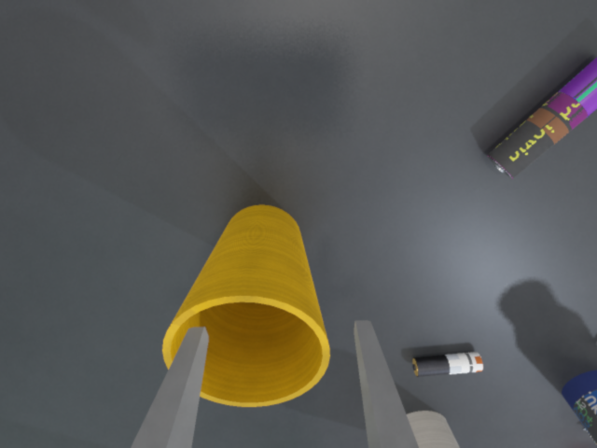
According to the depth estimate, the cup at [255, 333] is 18 centimetres from the camera.
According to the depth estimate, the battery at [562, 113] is 16 centimetres from the camera.
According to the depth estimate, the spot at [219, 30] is 16 centimetres from the camera.
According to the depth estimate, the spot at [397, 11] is 15 centimetres from the camera.
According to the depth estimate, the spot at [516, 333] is 26 centimetres from the camera.
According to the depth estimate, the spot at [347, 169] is 19 centimetres from the camera.
